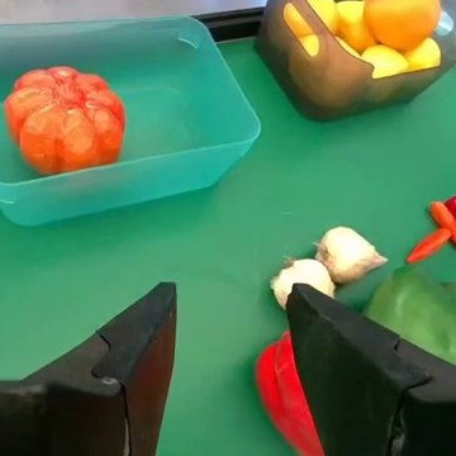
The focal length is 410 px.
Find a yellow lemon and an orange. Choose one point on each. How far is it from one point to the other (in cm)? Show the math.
Yellow lemon: pixel (380, 51), depth ≈ 39.9 cm
Orange: pixel (400, 19), depth ≈ 38.4 cm
Gap in the image plane ≈ 2.6 cm
Depth gap = 39.9 − 38.4 = 1.5 cm
Distance = √(gap in the image plane² + depth gap²) = √(2.6² + 1.5²) = 3.0 cm
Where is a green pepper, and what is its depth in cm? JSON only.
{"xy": [431, 310], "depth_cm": 25.6}
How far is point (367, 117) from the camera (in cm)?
42.6
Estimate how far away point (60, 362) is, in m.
0.063
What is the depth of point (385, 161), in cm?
40.2
